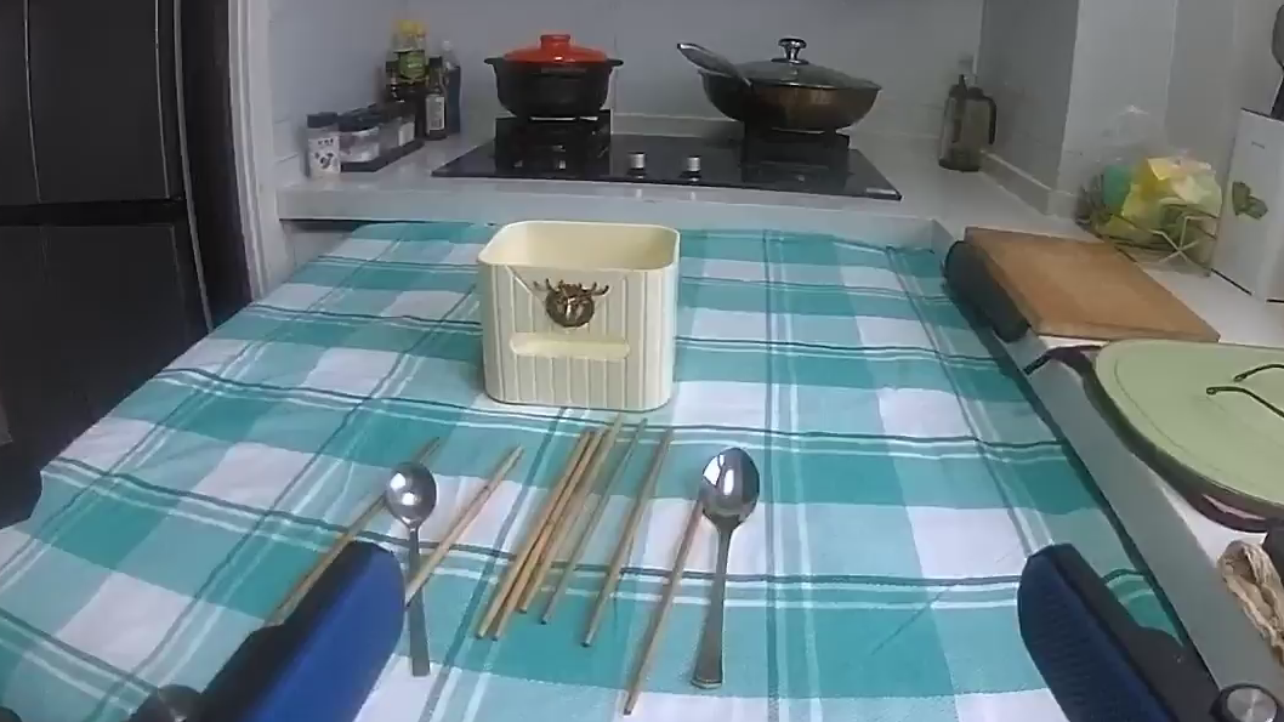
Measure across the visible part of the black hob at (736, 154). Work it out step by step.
Real span: about 69.4 cm
Endpoints: (490, 142), (870, 162)
Apparent span = sqrt((870 - 490)^2 + (162 - 142)^2) = 381 px
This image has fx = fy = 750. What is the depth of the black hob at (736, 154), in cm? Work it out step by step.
Distance = focal length * real span / apparent span = 750 * 69.4 / 381 = 136.6 cm
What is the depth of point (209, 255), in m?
1.017
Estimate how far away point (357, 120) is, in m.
1.131
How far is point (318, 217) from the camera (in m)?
1.057
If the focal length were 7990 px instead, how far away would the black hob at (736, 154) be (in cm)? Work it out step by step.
Distance = focal length * real span / apparent span = 7990 * 69.4 / 381 = 1455.4 cm
